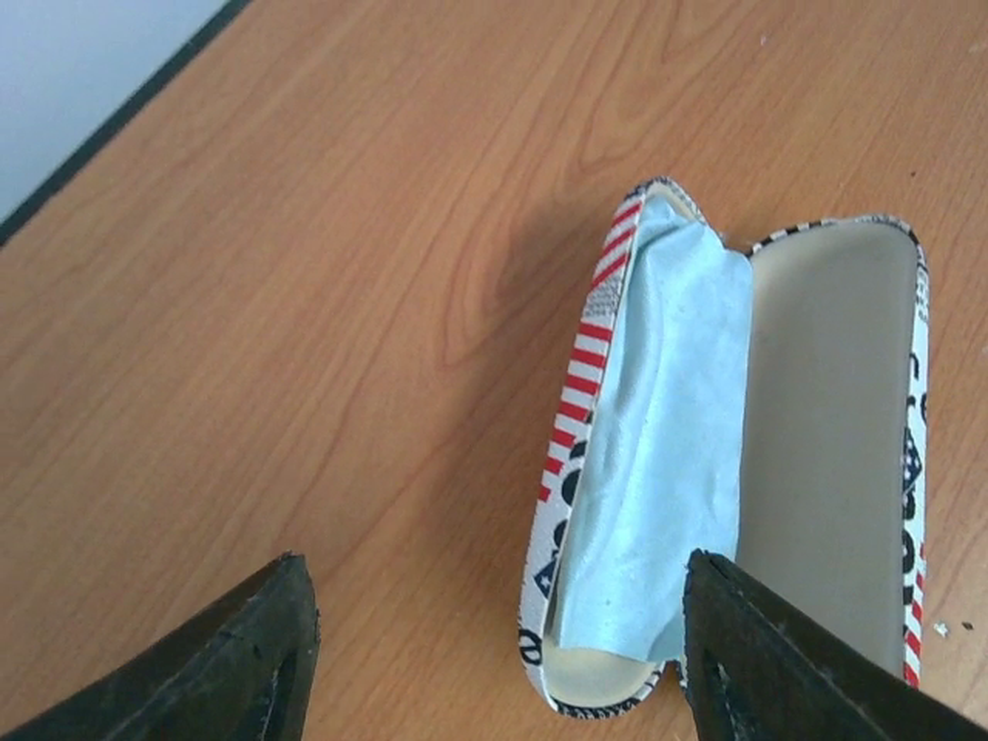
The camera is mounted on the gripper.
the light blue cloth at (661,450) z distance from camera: 189 millimeters.
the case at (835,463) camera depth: 171 millimeters.
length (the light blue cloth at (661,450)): 140 millimeters.
